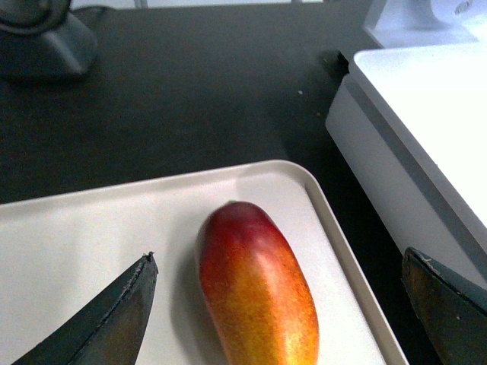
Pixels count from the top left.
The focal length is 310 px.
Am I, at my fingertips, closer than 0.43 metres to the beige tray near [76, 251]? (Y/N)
Y
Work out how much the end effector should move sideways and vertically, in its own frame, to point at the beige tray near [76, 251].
left by 0.135 metres; down by 0.081 metres
